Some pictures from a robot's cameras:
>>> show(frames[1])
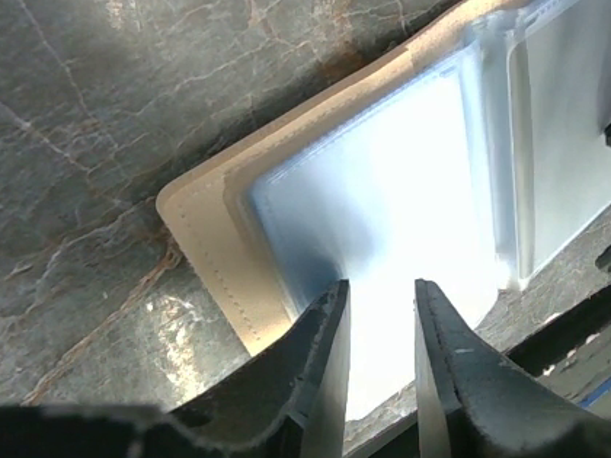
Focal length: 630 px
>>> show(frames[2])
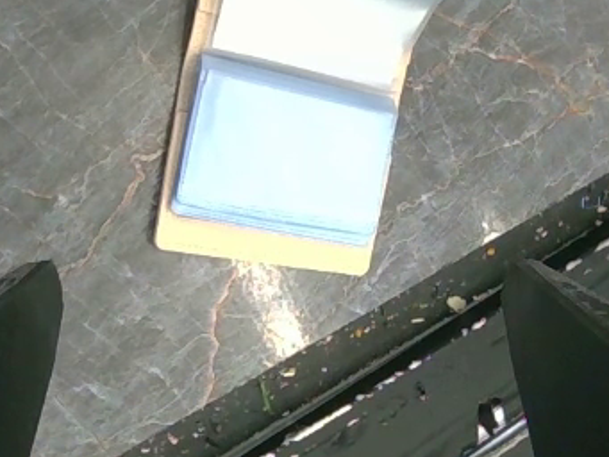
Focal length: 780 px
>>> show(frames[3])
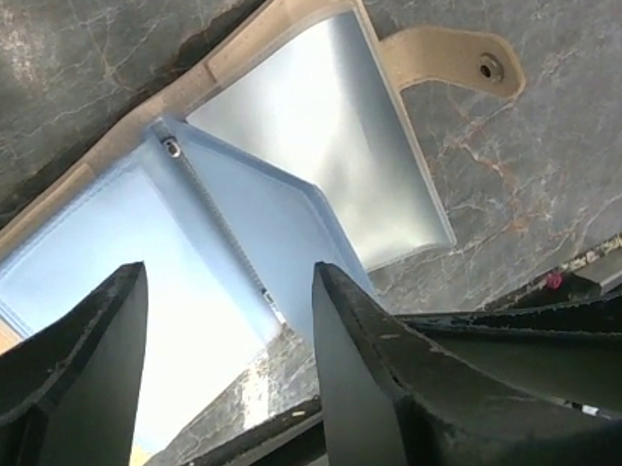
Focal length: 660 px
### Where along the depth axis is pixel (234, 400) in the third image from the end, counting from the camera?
8.1cm, roughly.

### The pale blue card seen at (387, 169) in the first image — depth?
It's roughly 14.1cm from the lens.

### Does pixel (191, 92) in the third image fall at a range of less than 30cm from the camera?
yes

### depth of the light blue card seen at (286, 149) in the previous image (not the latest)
Estimated at 33.2cm.

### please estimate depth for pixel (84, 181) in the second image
Approximately 31.1cm.

